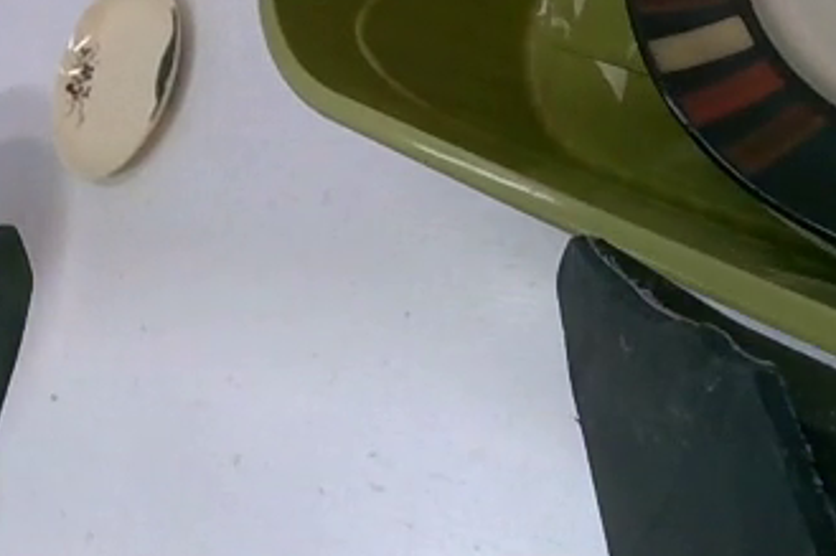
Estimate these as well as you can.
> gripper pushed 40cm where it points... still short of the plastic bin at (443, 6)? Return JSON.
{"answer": false}
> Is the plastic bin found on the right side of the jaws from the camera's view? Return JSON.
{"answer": true}
